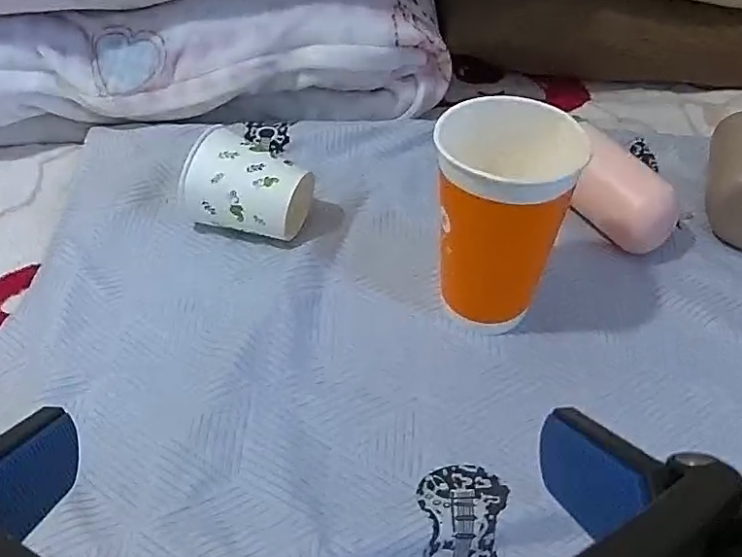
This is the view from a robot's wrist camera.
Input: If the white patterned cup located at (x=247, y=195) tows the pink cup located at (x=623, y=200) behind it, which way is the pair heading in the image, right or left?
Output: left
Input: To crop the white patterned cup located at (x=247, y=195) out of this picture while leaving the pink cup located at (x=623, y=200) in, which edge, right or left, should the crop come from?
Output: left
Input: If the camera rolled a half turn around its lens axis, which side of the image would the orange paper cup located at (x=502, y=220) be on, right or left?
Output: left
